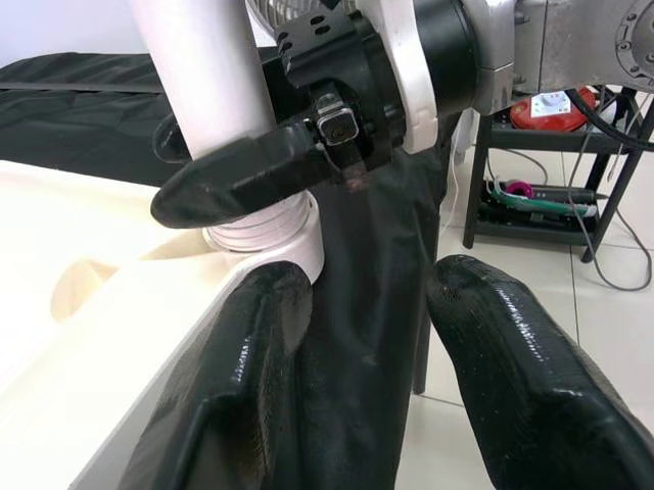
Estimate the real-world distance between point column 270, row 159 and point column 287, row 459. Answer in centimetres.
11.5 cm.
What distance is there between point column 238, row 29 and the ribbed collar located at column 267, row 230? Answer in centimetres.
7.8 cm.
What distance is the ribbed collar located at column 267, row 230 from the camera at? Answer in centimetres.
17.9 cm.
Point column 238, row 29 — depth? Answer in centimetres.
14.5 cm.
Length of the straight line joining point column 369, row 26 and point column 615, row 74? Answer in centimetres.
8.6 cm.
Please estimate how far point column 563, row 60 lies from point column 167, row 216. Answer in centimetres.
15.0 cm.
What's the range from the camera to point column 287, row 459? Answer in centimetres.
16.1 cm.
